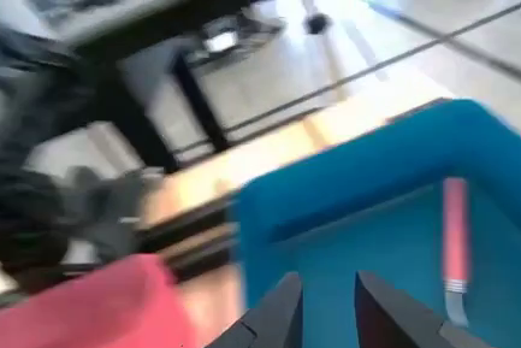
required lateral move for the red-handled fork at x=454, y=249	Right.
the red-handled fork at x=454, y=249 distance along gripper axis	5 inches.
